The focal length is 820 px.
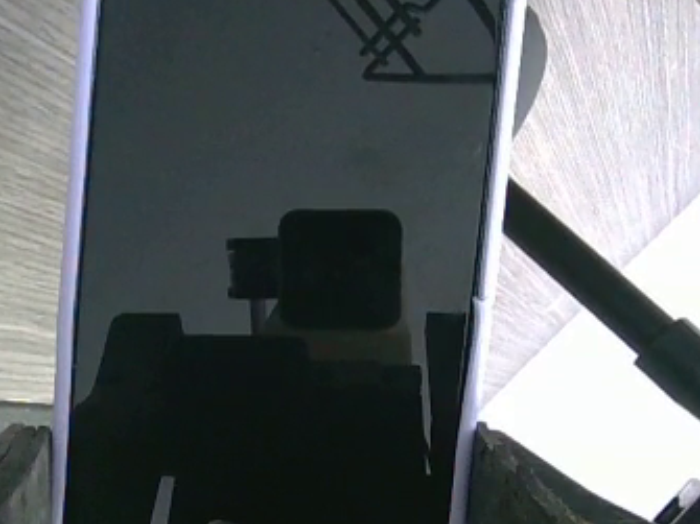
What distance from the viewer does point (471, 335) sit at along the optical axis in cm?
13.7

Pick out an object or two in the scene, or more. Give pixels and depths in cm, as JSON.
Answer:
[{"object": "phone", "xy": [291, 199], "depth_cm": 13.4}]

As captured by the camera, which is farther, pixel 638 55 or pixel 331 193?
pixel 638 55

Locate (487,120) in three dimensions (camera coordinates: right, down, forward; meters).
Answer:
(0.022, -0.022, 0.135)

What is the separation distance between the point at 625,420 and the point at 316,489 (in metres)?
0.771

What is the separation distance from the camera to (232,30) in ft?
0.426

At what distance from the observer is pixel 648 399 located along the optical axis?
838 millimetres

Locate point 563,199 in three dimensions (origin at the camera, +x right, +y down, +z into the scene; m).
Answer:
(0.131, -0.038, 0.527)

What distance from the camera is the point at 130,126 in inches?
5.09

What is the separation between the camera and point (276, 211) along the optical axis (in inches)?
5.26

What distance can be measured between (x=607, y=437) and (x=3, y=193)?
0.762 m

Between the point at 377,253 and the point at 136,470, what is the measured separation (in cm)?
5.4

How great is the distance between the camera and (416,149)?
135 millimetres

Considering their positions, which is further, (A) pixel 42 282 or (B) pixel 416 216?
(A) pixel 42 282

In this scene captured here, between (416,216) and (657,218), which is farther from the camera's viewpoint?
(657,218)

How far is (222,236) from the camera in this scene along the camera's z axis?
0.435ft

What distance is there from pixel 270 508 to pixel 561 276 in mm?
174

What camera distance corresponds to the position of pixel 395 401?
13.6cm
